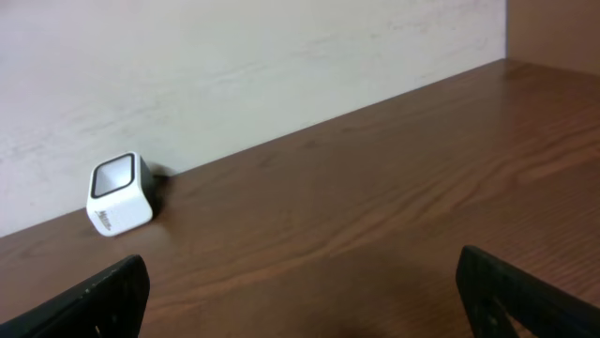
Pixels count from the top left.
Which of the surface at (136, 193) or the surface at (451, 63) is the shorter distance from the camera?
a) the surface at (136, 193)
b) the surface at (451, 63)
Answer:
a
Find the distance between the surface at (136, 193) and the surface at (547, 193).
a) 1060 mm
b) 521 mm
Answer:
b
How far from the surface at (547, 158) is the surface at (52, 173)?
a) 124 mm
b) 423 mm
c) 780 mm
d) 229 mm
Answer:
c
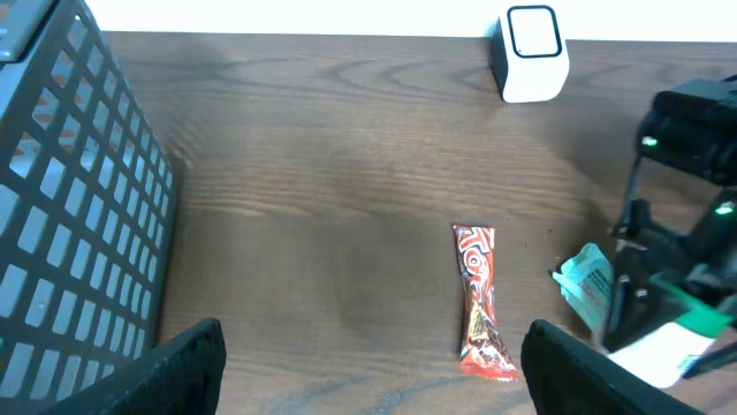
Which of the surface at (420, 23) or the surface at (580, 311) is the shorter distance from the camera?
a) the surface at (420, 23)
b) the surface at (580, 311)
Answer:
b
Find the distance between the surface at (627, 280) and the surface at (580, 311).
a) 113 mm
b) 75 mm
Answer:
a
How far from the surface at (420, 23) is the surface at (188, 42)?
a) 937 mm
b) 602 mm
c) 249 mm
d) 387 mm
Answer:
d
